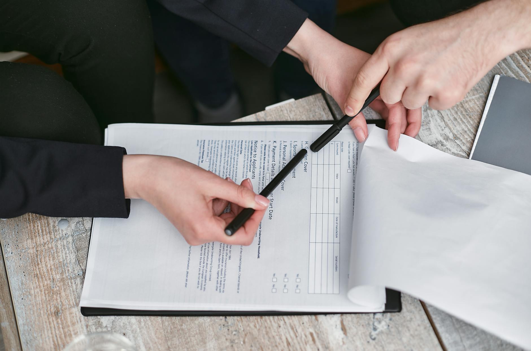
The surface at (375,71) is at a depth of 50.4 centimetres.
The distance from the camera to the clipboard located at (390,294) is 46.7 centimetres.
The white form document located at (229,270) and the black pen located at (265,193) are 8.9 centimetres apart.
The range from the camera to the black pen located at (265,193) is 50.1 centimetres.
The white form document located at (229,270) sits 48.5 centimetres from the camera.
